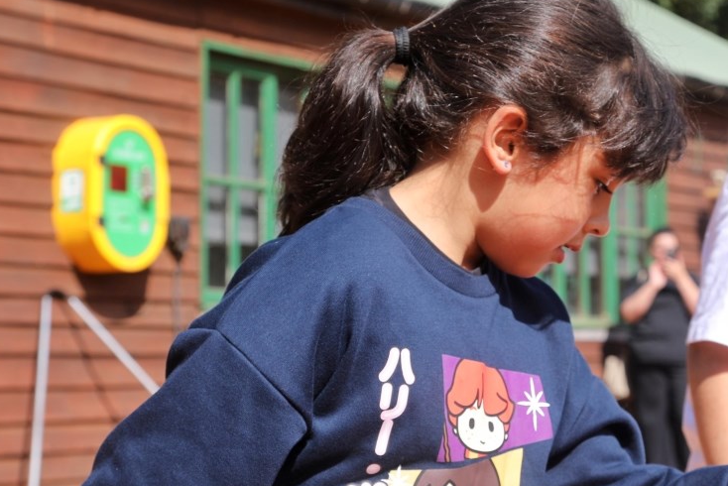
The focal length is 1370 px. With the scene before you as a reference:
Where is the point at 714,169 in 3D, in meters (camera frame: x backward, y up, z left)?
(-12.88, 0.71, -3.34)

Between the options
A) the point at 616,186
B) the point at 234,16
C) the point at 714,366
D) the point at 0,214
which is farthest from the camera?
the point at 234,16

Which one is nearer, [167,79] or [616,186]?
[616,186]

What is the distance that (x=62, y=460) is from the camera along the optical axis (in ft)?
25.8

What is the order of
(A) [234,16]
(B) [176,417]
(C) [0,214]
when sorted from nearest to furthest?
(B) [176,417] < (C) [0,214] < (A) [234,16]

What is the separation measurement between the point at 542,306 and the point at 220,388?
654mm

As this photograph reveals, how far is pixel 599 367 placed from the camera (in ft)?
38.1

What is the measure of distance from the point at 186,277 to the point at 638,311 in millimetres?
3067

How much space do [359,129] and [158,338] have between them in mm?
6552

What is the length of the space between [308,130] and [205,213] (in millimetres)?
6784

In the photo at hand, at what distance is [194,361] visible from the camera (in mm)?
1640

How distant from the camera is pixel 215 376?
1624 mm

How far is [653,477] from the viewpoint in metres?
2.05

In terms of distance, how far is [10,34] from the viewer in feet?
25.1

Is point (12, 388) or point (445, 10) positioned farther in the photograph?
point (12, 388)

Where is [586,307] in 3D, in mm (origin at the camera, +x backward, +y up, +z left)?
(-11968, -571, -1956)

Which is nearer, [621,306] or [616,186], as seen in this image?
[616,186]

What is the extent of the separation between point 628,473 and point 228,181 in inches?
274

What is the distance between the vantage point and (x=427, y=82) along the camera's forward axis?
1975mm

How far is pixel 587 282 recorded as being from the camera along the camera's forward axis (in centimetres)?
1202

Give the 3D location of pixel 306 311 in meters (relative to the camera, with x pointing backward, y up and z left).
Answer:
(-1.67, -0.08, 0.07)

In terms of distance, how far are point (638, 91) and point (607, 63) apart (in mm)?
64

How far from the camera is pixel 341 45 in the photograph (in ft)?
6.87
